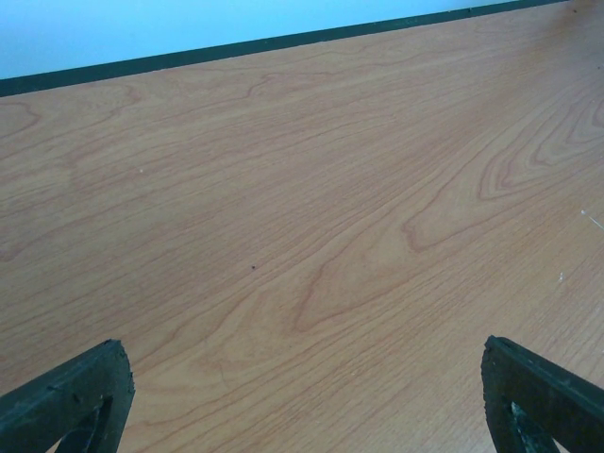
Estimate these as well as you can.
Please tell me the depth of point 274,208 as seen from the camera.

Close to 24.4 cm.

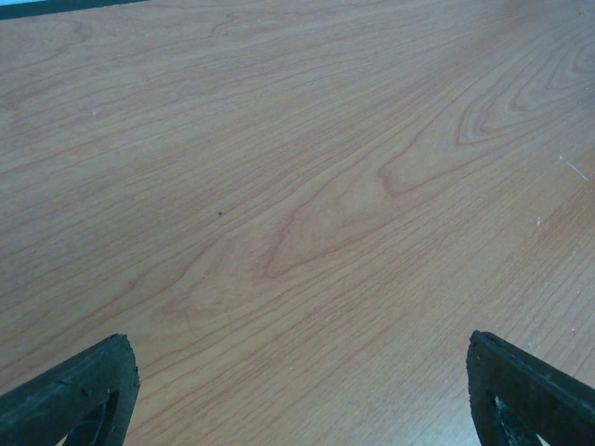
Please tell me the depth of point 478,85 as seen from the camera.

Close to 33.6 cm.

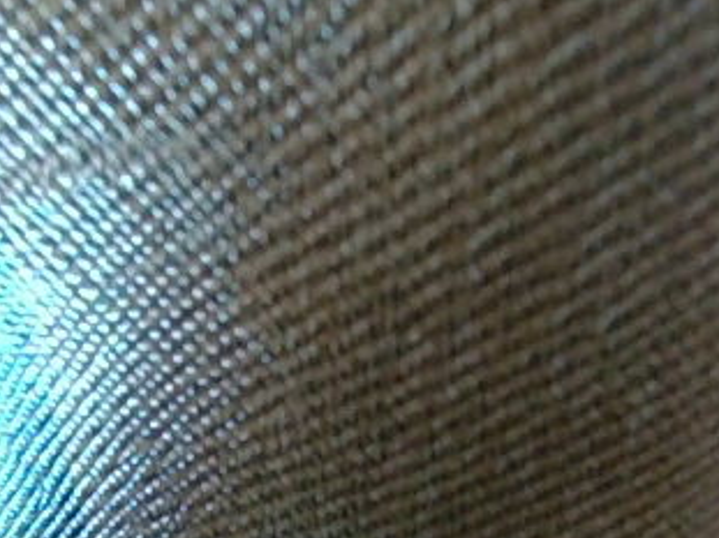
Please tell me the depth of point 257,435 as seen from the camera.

Close to 6.0 cm.

